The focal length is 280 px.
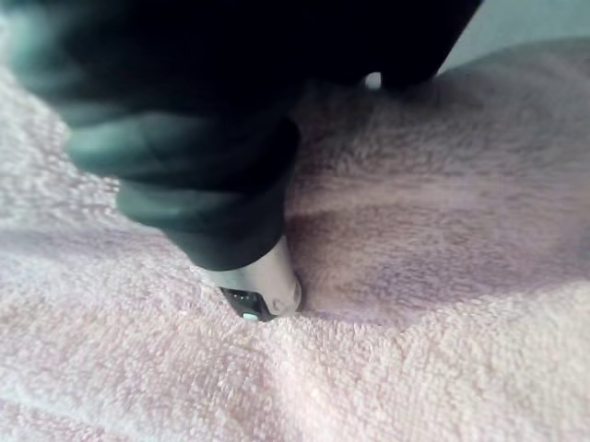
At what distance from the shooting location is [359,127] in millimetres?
90

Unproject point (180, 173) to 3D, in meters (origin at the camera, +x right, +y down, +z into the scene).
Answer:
(-0.019, -0.010, 0.049)

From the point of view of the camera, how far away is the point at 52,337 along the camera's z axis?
0.10 metres

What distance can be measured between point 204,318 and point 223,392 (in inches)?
1.05

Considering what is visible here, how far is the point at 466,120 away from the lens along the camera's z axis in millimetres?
95

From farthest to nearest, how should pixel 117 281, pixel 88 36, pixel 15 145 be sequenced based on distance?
pixel 117 281 > pixel 15 145 > pixel 88 36

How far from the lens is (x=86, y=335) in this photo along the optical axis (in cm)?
10.1

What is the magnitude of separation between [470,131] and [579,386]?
0.10 m

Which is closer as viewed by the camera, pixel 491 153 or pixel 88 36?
pixel 88 36

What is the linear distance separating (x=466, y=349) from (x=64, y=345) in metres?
0.15

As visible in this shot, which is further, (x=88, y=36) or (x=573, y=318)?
(x=573, y=318)

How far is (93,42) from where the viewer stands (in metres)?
0.03

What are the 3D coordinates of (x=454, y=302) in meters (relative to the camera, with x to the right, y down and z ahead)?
(0.063, 0.028, 0.105)

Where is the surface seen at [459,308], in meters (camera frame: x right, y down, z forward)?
(0.065, 0.030, 0.106)

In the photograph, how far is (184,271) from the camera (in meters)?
0.10

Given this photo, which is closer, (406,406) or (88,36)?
(88,36)

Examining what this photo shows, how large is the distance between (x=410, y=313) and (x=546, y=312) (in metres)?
0.05

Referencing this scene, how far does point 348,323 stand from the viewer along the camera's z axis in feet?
0.35

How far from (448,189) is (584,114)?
0.06 metres

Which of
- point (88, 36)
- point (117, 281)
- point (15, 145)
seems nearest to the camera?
point (88, 36)

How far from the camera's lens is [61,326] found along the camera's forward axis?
10.2cm

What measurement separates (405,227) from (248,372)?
0.251 feet

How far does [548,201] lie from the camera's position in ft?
0.33
